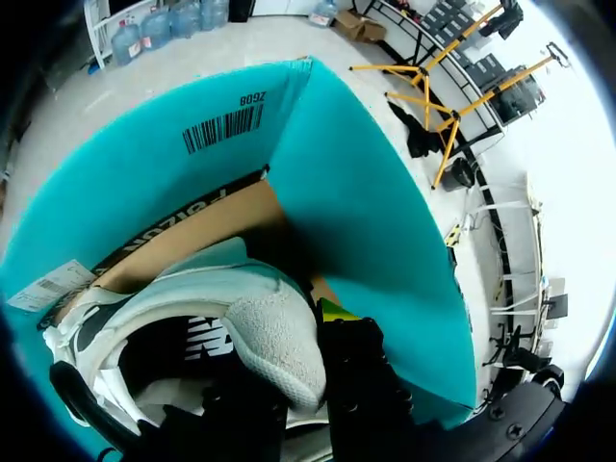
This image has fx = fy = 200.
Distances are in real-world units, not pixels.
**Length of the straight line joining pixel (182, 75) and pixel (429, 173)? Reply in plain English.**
From pixel (182, 75) to pixel (429, 173) it is 79.5 inches.

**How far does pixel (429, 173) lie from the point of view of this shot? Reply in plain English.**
From the lens, pixel (429, 173) is about 57.5 inches away.

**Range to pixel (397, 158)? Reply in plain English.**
From the viewpoint of this photo, pixel (397, 158) is 2.8 inches away.

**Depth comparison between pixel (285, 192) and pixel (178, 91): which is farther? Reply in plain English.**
Looking at pixel (285, 192) and pixel (178, 91), the one further back is pixel (285, 192).

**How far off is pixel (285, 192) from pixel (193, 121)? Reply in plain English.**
The distance of pixel (193, 121) from pixel (285, 192) is about 4.4 inches.

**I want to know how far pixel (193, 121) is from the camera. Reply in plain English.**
From the lens, pixel (193, 121) is about 2.7 inches away.

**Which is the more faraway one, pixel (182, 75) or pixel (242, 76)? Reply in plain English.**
Measured from the camera, the farther of pixel (182, 75) and pixel (242, 76) is pixel (182, 75).

